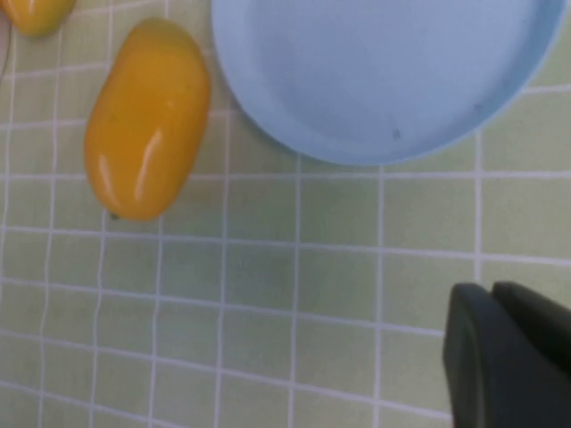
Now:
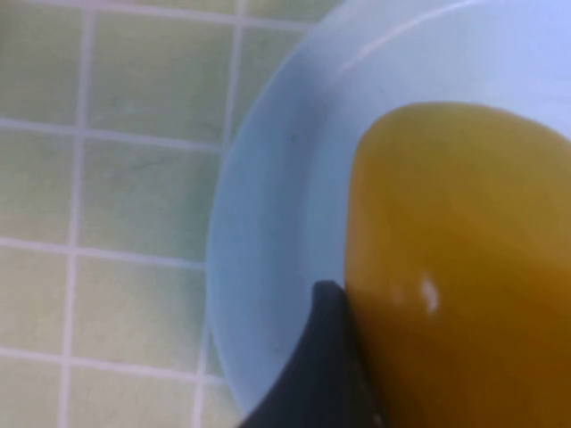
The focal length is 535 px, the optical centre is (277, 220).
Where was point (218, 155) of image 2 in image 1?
out of view
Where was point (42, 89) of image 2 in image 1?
out of view
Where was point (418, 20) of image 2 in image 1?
out of view
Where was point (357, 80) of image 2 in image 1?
out of view
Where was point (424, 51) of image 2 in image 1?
out of view
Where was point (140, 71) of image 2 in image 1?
out of view
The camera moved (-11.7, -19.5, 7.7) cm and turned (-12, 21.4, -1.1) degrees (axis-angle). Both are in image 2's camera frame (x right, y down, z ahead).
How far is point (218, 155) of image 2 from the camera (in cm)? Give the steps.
In image 1: out of view, so can't triangulate
Depth by eye ≈ 17.7 cm
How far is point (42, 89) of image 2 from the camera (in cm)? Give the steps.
In image 1: out of view, so can't triangulate
Depth by eye ≈ 17.5 cm
